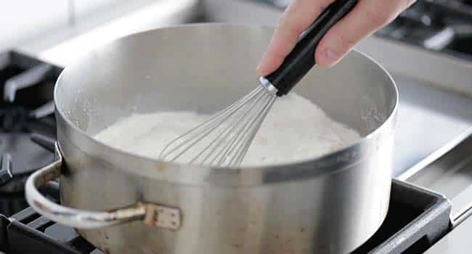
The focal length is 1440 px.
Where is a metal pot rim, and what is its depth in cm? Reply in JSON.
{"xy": [274, 171], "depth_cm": 98.3}
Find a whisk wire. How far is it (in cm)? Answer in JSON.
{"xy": [224, 134], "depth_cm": 115.2}
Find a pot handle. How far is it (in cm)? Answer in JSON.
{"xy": [88, 215], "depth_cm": 97.4}
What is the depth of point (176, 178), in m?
0.980
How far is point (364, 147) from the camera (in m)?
1.011
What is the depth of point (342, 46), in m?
1.036
